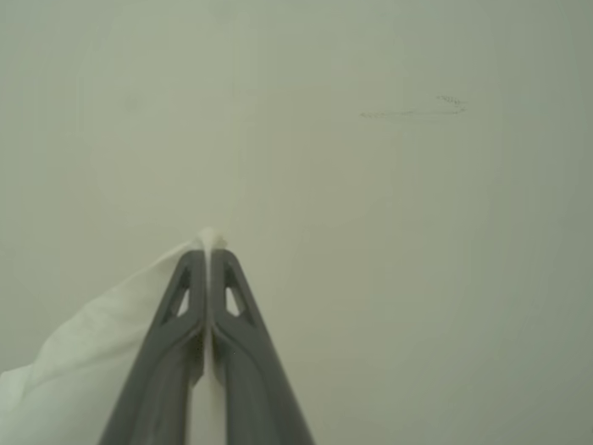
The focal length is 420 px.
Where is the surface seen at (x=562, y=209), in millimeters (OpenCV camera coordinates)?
(248, -12, 439)

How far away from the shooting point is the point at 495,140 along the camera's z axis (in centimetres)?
43.2

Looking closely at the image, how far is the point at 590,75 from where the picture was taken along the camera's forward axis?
0.430 metres

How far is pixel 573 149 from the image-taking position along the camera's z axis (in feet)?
1.426

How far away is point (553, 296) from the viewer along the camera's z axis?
1.480 ft

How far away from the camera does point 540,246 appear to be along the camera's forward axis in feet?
1.458

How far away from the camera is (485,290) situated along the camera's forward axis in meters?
0.459

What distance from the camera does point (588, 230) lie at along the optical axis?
1.446 ft

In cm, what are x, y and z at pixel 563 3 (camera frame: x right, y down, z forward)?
(24.6, -20.3, 42.5)

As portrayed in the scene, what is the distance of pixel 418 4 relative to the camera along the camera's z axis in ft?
1.375

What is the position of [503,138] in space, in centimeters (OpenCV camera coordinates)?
(19.2, -7.9, 43.2)

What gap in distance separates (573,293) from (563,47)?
0.233 meters

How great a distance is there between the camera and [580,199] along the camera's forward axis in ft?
1.438
